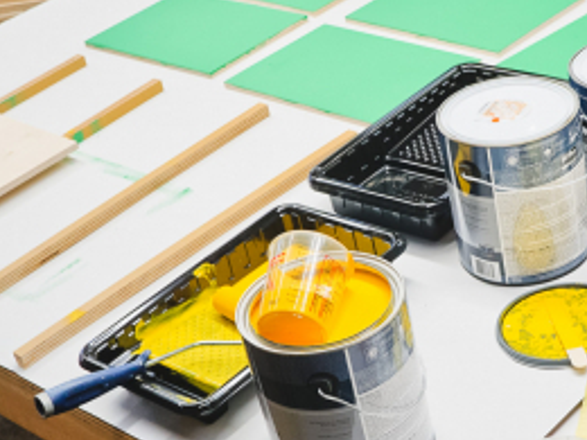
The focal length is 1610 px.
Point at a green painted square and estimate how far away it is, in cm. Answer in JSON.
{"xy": [346, 73], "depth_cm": 215.3}
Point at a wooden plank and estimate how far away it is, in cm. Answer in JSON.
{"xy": [172, 258], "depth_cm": 183.8}
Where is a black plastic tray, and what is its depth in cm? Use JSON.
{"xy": [226, 274], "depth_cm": 177.8}
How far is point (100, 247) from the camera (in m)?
1.90
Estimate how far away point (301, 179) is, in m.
1.95
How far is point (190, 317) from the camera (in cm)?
172.0
